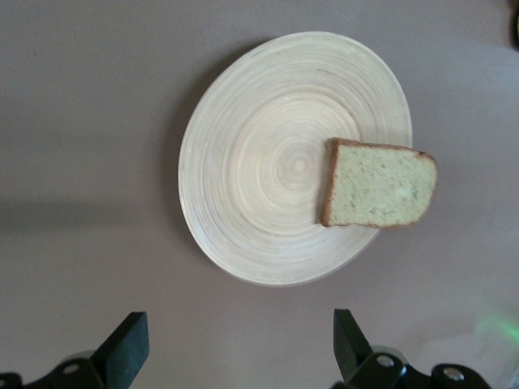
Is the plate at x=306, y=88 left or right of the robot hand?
right

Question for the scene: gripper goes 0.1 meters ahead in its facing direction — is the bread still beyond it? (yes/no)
yes

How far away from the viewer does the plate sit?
0.353 meters

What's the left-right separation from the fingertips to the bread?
0.165 meters right

